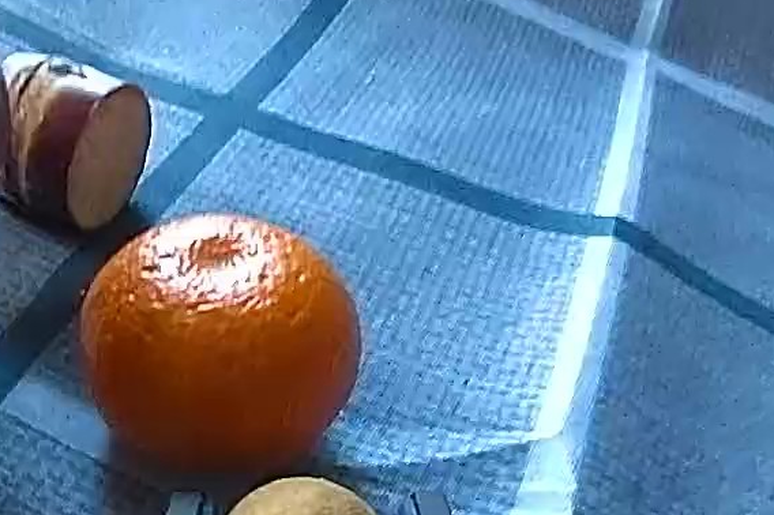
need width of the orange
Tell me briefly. About 4.4 centimetres.
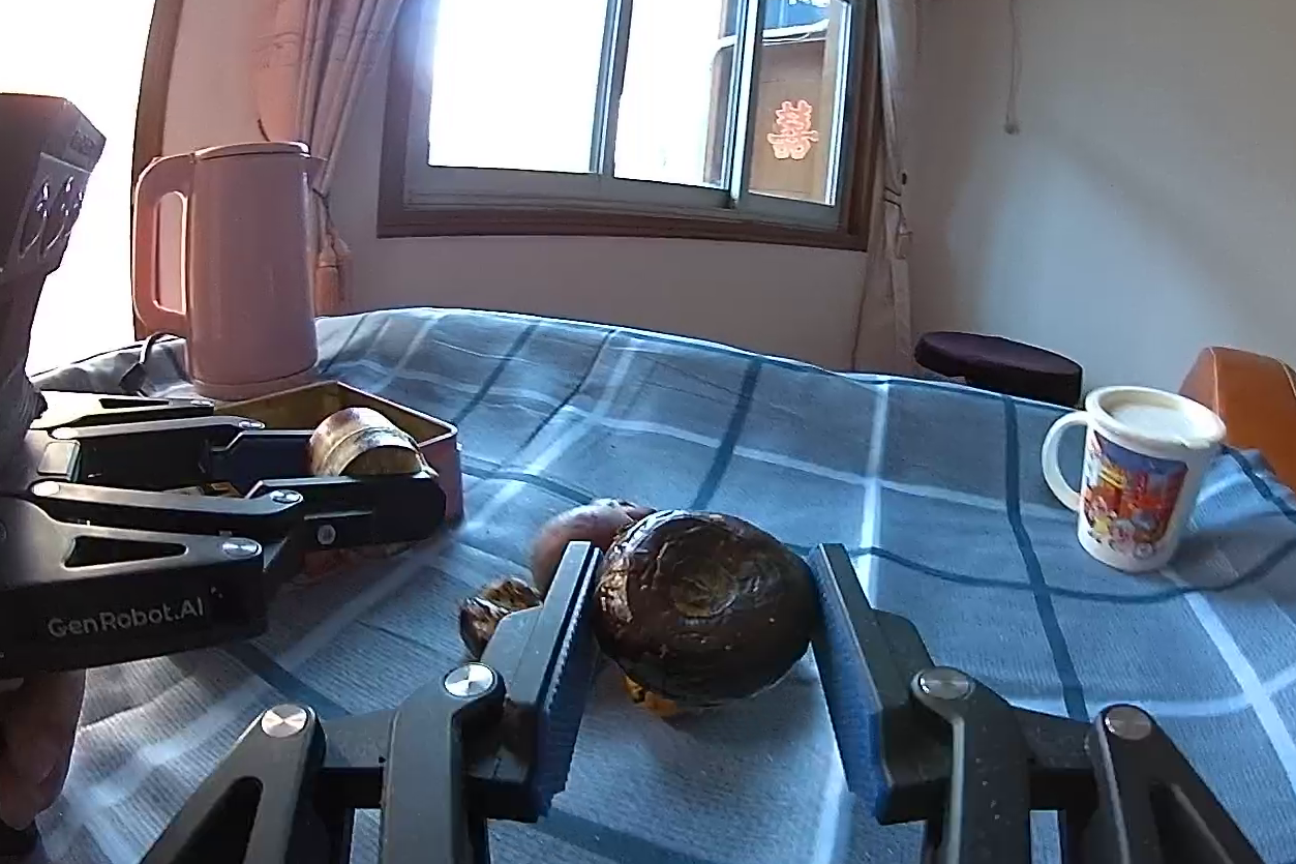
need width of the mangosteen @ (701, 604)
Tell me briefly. About 3.7 centimetres.
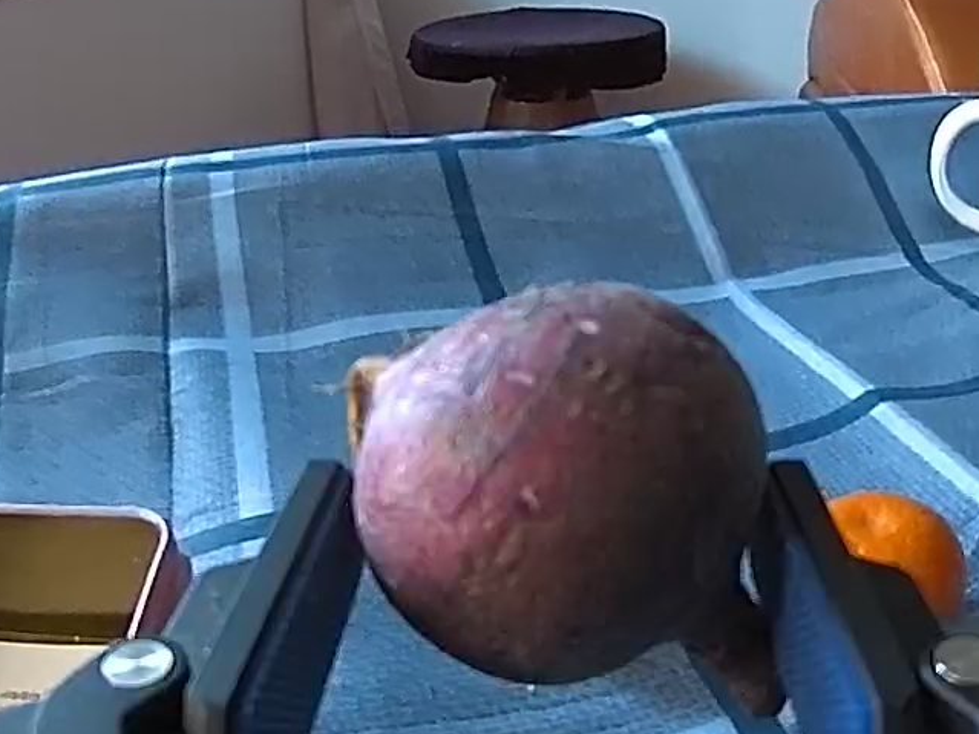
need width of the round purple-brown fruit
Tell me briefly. About 4.4 centimetres.
